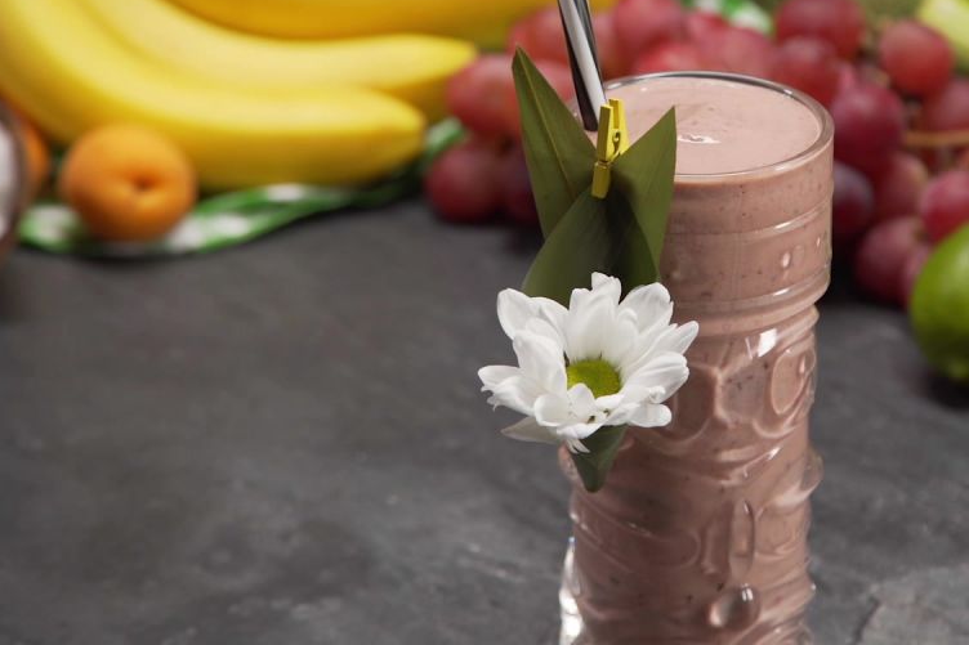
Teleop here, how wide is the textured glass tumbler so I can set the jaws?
2.5 inches
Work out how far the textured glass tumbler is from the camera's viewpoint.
25.8 inches
